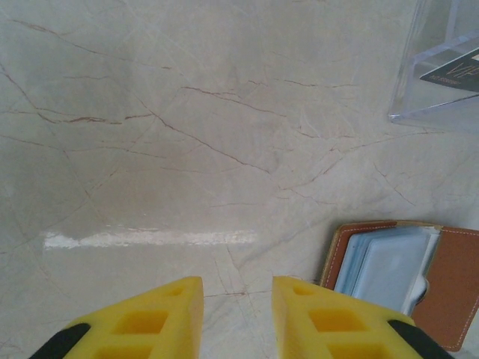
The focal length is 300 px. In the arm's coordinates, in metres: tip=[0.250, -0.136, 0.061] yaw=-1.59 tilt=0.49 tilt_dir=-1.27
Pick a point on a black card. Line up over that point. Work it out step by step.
Black card: pixel (453, 74)
Spot straight below the gripper: (190, 232)
Error right in the picture: about 0.143 m
Error up in the picture: about 0.068 m
Picture right, in the arm's axes = (cos(yaw), sin(yaw)) = (cos(-1.59), sin(-1.59)) = (-0.019, -1.000)
Picture up, in the arm's axes = (-sin(yaw), cos(yaw)) = (1.000, -0.019)
Move = error right * picture right + error up * picture up = 0.143 * (-0.019, -1.000) + 0.068 * (1.000, -0.019) = (0.065, -0.144) m
New position = tip + move = (0.250, -0.136) + (0.065, -0.144) = (0.315, -0.280) m
Distance to move = sqrt(0.065^2 + (-0.144)^2) = 0.158 m
Already lined up (within 0.02 m)? 0.158 >= 0.02, so no
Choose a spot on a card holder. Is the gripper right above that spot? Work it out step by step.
Card holder: pixel (450, 292)
Spot straight below the gripper: (190, 232)
Error right in the picture: about 0.200 m
Error up in the picture: about -0.091 m
Picture right, in the arm's axes = (cos(yaw), sin(yaw)) = (cos(-1.59), sin(-1.59)) = (-0.019, -1.000)
Picture up, in the arm's axes = (-sin(yaw), cos(yaw)) = (1.000, -0.019)
Move = error right * picture right + error up * picture up = 0.200 * (-0.019, -1.000) + (-0.091) * (1.000, -0.019) = (-0.095, -0.198) m
New position = tip + move = (0.250, -0.136) + (-0.095, -0.198) = (0.155, -0.334) m
Distance to move = sqrt((-0.095)^2 + (-0.198)^2) = 0.220 m
Lined up (within 0.02 m)? 0.220 >= 0.02, so no
